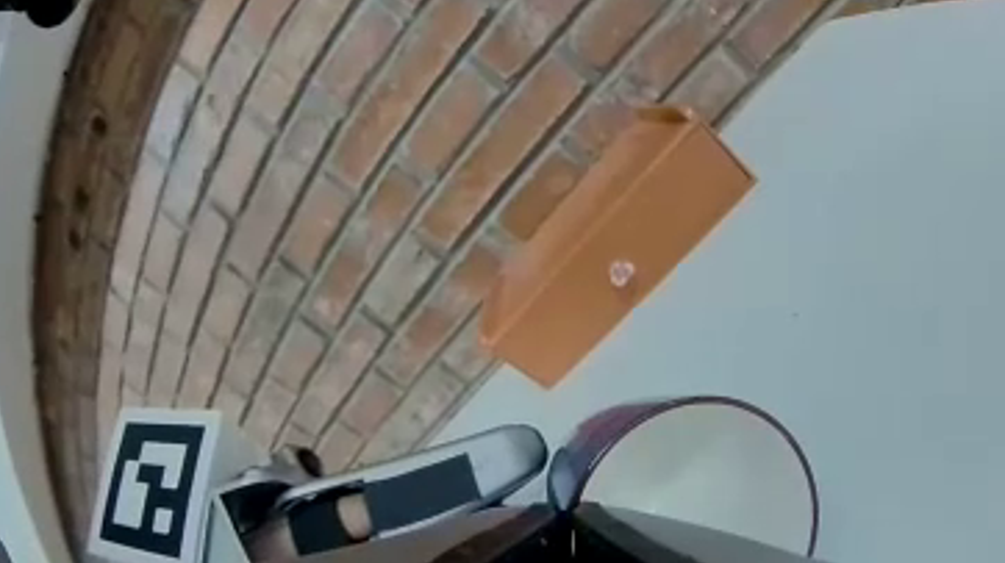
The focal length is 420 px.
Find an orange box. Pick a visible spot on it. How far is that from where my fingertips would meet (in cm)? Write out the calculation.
Where the fingertips would meet: at (533, 502), depth ≈ 10.7 cm
Orange box: at (664, 187), depth ≈ 28.6 cm
Ahead = object depth − fingertip depth = 28.6 − 10.7 = 17.9 cm
Right of the fingertips ≈ 8.1 cm
Down from the fingertips ≈ -13.6 cm
Total distance = √(ahead² + right² + down²) = √(17.9² + 8.1² + (-13.6)²) = 23.9 cm
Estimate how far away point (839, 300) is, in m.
0.175
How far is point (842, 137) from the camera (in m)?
0.233
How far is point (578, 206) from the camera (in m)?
0.382
